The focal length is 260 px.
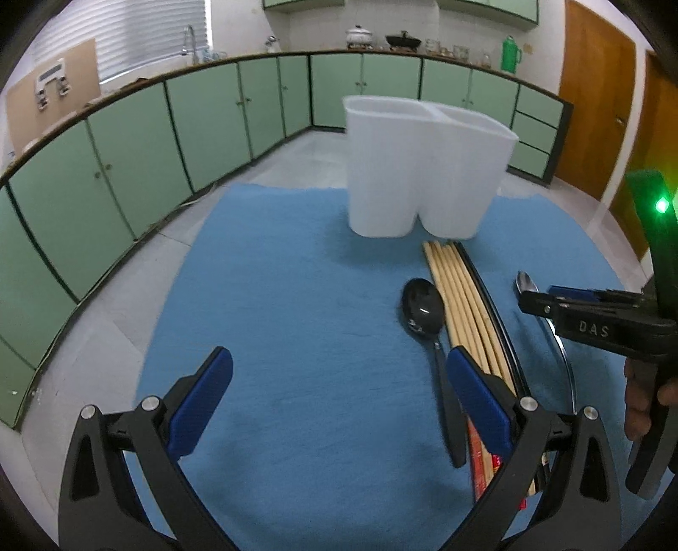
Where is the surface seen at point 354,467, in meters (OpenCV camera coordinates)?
(0.008, 0.106, 0.117)

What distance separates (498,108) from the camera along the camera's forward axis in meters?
1.327

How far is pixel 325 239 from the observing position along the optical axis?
24.5cm

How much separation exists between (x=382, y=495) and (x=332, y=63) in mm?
2374

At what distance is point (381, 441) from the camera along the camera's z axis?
12.8 cm

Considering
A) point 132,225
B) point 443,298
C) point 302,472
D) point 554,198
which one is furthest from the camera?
point 554,198

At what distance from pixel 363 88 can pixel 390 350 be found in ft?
7.124

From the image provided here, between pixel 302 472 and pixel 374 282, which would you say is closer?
pixel 302 472

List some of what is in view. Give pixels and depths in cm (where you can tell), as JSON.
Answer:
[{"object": "brown door", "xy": [593, 98]}, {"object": "blue mat", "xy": [297, 318], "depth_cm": 18.6}, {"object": "black spoon", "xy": [422, 310], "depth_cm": 17.6}]

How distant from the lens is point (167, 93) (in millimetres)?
786

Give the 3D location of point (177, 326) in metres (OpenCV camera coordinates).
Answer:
(-0.132, 0.040, 0.179)

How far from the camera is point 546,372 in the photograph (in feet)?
0.475

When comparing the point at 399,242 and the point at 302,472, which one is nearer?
the point at 302,472

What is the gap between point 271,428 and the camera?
0.436 feet

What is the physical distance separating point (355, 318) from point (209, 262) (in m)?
0.149

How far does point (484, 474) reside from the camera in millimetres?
104

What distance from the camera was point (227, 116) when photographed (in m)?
1.194

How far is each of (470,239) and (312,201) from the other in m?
0.181
